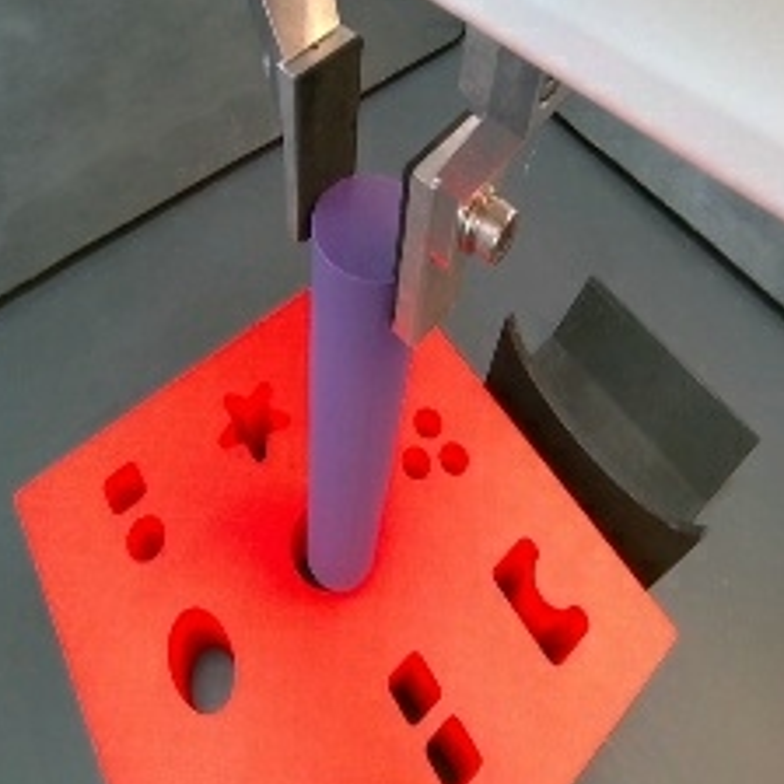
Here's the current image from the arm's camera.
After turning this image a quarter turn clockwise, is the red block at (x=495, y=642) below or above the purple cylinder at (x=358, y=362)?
Below.

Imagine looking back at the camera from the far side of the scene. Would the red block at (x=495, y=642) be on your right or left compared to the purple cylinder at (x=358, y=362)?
Left.

